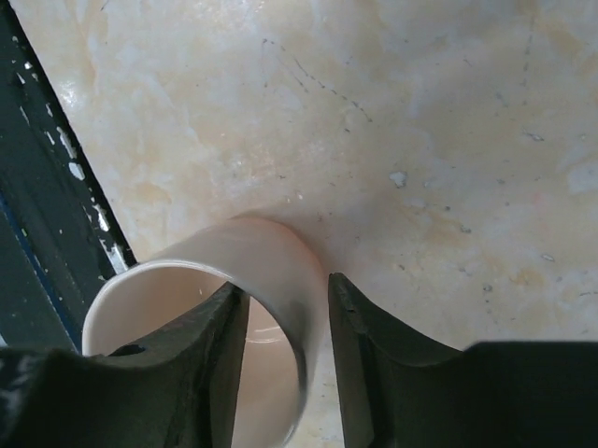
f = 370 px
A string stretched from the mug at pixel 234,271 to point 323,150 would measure 8.7 cm.
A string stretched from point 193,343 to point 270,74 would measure 15.0 cm.
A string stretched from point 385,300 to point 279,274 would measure 7.7 cm.
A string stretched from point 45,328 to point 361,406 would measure 25.1 cm.
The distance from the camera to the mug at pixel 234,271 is 13.6 cm.
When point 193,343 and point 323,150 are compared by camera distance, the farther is point 323,150.
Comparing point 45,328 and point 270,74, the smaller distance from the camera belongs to point 270,74.
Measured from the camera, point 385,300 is 20.4 cm away.
